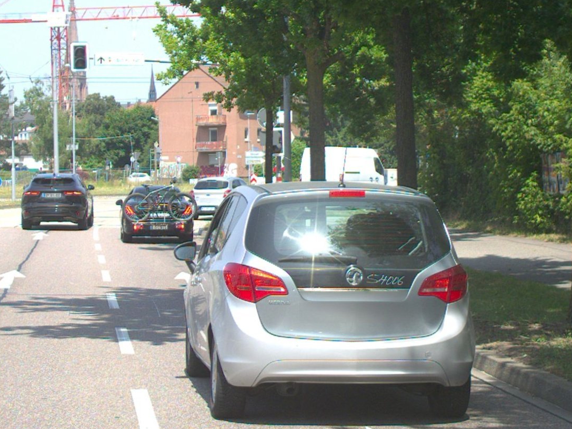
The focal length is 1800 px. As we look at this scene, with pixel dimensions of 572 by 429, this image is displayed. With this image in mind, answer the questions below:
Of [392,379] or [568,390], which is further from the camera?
[568,390]

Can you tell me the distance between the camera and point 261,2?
37661 millimetres

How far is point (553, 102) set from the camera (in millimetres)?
38718

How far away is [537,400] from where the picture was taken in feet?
44.2

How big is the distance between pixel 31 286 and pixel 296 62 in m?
13.4

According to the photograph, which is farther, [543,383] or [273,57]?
[273,57]

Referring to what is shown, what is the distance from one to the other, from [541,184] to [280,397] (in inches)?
1145

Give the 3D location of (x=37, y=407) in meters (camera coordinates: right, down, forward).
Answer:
(-1.75, 1.35, 12.62)

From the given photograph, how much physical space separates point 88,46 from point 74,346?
148ft

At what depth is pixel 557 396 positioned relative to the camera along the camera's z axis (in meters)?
13.4

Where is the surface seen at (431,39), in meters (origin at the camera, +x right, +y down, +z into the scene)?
(2.38, -2.85, 29.70)

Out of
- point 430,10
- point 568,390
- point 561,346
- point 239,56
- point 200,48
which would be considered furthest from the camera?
point 200,48

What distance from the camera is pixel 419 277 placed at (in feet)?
36.0

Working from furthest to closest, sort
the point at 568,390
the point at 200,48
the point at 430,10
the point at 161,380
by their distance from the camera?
1. the point at 200,48
2. the point at 430,10
3. the point at 161,380
4. the point at 568,390

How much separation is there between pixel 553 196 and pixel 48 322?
66.4 ft

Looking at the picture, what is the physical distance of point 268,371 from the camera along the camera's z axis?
1095 centimetres

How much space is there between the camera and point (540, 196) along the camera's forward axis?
40.0 m

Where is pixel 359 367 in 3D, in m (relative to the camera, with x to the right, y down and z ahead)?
(0.44, 0.91, 10.82)

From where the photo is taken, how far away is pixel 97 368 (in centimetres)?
1519

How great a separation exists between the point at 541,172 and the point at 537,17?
14.9 m

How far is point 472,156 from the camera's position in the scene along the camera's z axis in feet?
157

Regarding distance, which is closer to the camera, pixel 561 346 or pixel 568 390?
pixel 568 390

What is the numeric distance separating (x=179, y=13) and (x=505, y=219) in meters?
9.67
